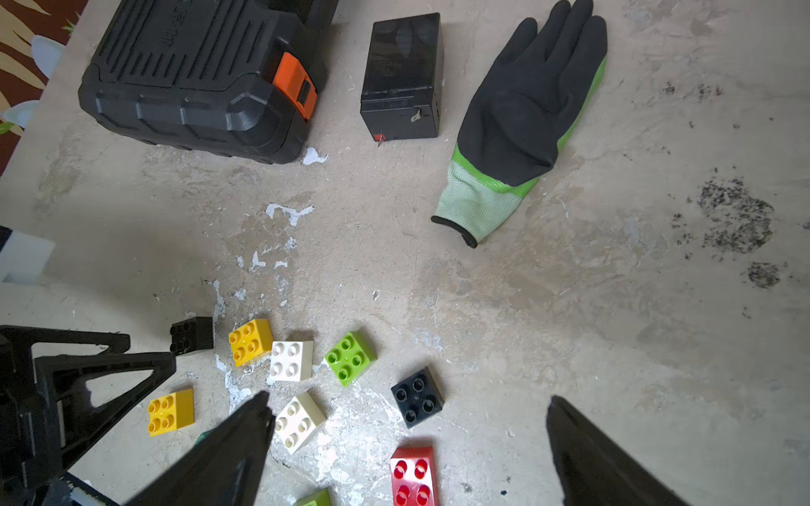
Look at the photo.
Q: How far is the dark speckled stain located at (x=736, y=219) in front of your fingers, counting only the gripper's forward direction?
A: 0.149 m
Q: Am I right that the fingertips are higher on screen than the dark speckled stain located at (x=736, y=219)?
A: No
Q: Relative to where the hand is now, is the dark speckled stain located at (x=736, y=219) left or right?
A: Right
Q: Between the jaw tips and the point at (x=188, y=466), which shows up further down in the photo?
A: The point at (x=188, y=466)
